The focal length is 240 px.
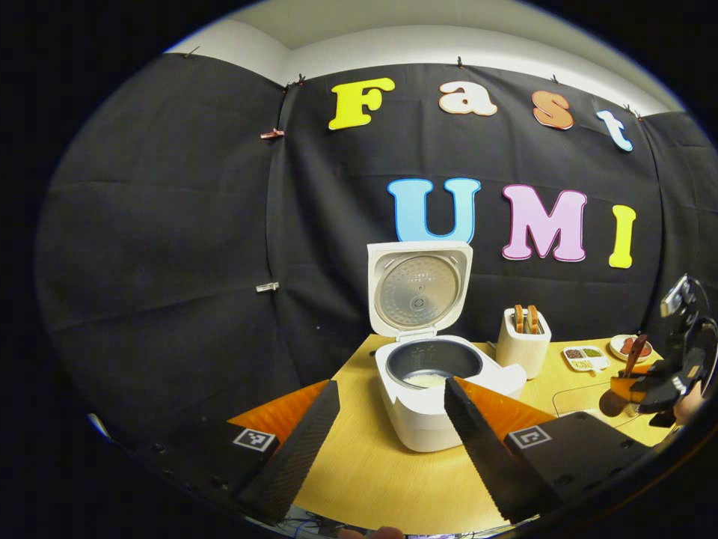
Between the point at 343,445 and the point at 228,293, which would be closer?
the point at 343,445

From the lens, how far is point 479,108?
637mm

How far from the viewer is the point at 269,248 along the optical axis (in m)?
0.95

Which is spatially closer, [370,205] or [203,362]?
[203,362]

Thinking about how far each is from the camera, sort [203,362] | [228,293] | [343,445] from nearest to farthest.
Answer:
[343,445], [203,362], [228,293]

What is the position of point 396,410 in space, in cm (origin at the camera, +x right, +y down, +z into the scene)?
(5.4, 25.9, 32.1)

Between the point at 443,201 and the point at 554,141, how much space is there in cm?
55.2

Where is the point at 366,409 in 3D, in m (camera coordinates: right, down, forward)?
(0.007, 0.377, 0.478)

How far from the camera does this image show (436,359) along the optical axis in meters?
0.54

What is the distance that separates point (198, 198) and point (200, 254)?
20.9 centimetres

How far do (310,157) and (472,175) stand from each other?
643mm

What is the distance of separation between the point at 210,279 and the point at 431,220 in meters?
0.81

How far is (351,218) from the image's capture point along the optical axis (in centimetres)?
88.7

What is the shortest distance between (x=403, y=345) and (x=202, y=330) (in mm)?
644

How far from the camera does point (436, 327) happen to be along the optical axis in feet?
1.86

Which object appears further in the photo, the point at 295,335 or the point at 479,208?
the point at 295,335

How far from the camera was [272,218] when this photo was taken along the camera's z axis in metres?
0.94

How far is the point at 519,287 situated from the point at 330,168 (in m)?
0.88

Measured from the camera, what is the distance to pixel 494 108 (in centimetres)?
61.4

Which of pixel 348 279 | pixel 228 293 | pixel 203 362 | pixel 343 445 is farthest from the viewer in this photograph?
pixel 348 279

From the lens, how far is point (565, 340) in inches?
24.69

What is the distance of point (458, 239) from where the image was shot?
78.0 cm

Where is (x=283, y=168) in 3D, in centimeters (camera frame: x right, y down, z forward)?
(-33.8, -49.3, 92.4)
